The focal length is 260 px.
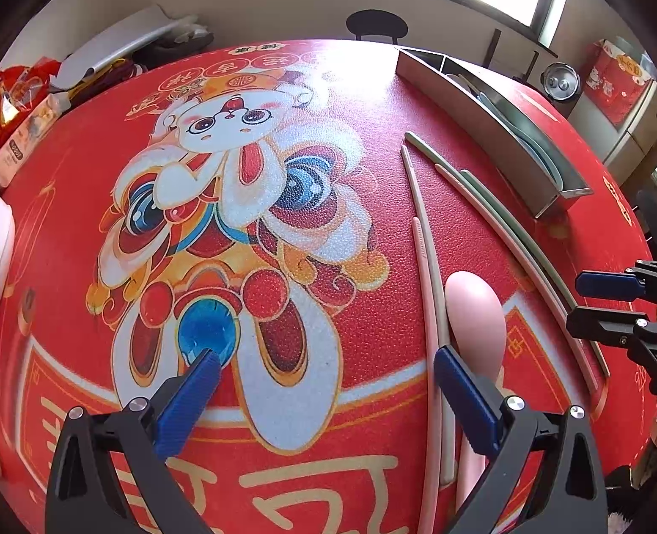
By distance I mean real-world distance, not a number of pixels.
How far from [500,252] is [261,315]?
15.7 cm

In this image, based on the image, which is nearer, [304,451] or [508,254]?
[304,451]

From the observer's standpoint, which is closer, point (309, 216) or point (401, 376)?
point (401, 376)

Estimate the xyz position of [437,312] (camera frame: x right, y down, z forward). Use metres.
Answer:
(0.057, 0.023, 0.126)

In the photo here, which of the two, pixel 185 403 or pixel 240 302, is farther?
pixel 240 302

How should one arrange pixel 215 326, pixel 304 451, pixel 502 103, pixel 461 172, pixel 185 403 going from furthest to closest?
1. pixel 502 103
2. pixel 461 172
3. pixel 215 326
4. pixel 304 451
5. pixel 185 403

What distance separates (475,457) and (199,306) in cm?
16.5

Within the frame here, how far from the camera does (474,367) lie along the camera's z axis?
0.105 metres

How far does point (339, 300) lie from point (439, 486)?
0.112 m

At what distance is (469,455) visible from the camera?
0.296 feet

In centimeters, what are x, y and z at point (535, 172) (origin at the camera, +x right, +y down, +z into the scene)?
(16.8, -7.8, 15.1)

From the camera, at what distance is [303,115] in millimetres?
205

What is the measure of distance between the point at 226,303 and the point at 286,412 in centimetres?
6.2

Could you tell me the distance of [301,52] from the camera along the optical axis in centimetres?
30.5

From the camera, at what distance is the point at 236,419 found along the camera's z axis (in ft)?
0.329

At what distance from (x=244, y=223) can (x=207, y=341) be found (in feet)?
0.235

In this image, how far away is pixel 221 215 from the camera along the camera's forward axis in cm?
15.0

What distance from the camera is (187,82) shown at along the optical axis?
0.257 metres

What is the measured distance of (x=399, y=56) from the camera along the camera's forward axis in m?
0.251

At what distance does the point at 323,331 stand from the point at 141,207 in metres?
0.157

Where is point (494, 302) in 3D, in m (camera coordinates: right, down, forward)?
(0.088, 0.018, 0.118)

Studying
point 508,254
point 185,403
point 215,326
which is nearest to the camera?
point 185,403

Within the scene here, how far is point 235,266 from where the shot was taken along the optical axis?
0.136m
